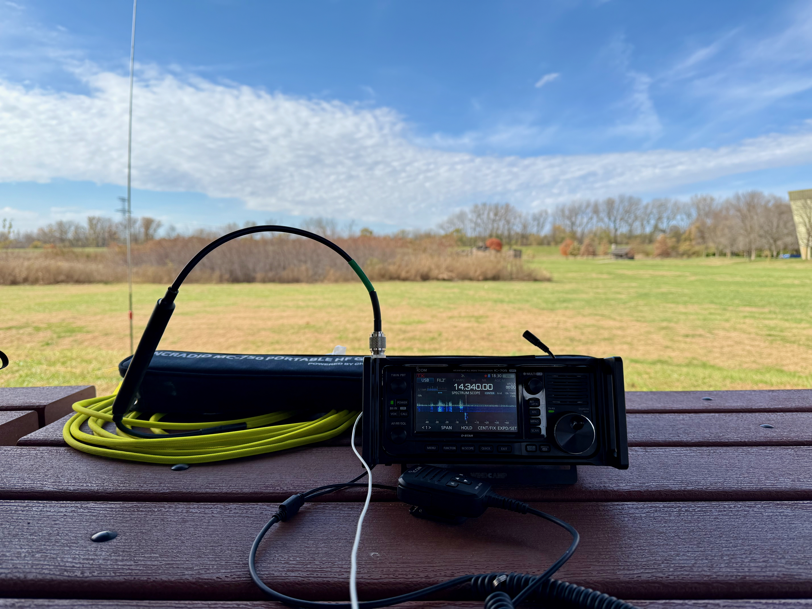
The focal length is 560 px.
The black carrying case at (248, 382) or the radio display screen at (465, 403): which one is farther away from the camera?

the black carrying case

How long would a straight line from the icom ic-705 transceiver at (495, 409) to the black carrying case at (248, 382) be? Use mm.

318 mm

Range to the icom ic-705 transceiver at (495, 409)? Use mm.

488 mm

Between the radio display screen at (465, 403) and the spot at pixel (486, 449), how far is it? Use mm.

43 mm

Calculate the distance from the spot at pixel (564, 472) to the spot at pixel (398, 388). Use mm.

166 mm

